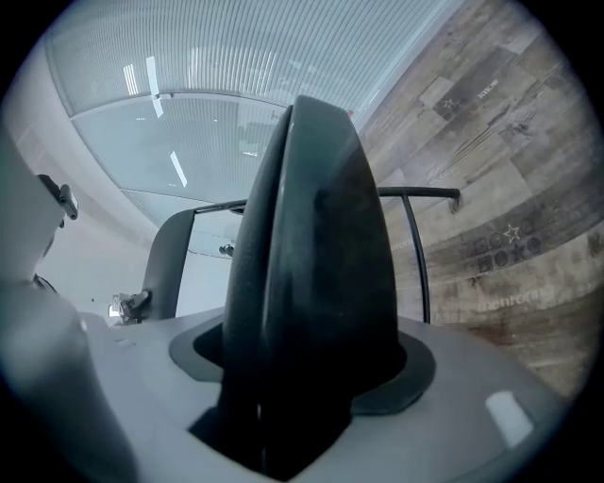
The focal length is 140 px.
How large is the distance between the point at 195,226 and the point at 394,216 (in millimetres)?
2506

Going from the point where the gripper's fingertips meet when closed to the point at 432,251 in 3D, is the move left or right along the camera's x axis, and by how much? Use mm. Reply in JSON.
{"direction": "right", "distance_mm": 376}

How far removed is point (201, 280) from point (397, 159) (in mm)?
3830

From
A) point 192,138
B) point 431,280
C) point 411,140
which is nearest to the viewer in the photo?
point 431,280

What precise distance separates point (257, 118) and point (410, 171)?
2.840 feet

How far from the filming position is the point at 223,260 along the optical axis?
3.312m

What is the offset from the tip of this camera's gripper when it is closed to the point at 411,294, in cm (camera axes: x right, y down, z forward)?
(32.3, 10.6, 23.1)

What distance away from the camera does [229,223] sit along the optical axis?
1.840 metres

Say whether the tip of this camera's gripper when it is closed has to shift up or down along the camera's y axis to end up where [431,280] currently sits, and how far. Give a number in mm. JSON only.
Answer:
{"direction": "down", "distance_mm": 61}

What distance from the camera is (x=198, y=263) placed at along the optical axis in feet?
9.780

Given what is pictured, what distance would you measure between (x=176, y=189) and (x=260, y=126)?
4.080ft

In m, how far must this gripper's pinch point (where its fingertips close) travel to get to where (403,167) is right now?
0.612

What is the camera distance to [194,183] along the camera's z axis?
1.175m

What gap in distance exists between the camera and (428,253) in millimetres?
329

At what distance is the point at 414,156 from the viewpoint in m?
0.390

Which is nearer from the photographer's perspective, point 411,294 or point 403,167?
point 411,294

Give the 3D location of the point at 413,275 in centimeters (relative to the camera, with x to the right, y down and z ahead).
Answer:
(32.4, 10.4, 34.2)

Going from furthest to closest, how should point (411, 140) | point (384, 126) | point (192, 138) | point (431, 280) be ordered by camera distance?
1. point (192, 138)
2. point (384, 126)
3. point (411, 140)
4. point (431, 280)

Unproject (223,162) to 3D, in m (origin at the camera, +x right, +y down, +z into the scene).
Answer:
(-0.629, -0.622, 0.985)

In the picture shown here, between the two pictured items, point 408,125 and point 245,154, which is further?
point 245,154

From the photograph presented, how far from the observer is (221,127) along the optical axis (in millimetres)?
725

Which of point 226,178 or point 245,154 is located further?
point 226,178

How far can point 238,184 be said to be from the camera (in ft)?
3.978

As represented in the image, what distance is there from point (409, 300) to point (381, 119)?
82.1 centimetres

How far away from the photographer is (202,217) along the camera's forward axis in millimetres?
1717

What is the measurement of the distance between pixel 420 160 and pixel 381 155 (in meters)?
0.221

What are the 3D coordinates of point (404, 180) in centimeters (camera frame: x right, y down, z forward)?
(37.9, -21.8, 43.6)
